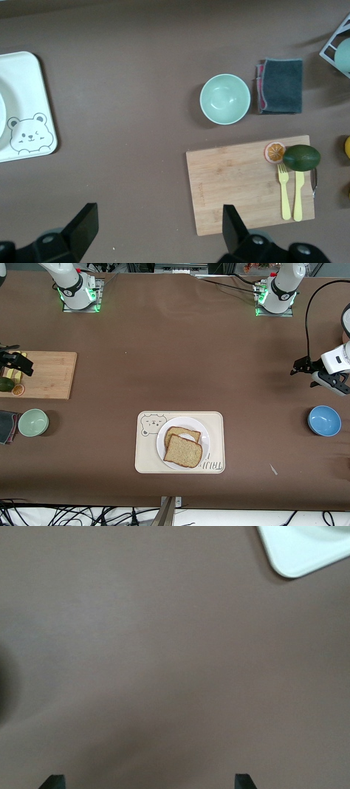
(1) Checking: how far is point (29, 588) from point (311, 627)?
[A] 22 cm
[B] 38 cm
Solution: B
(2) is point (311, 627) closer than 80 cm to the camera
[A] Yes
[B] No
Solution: A
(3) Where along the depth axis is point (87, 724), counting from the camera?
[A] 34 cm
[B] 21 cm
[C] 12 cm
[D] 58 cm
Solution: A
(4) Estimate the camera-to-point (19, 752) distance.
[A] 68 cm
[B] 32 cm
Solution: B
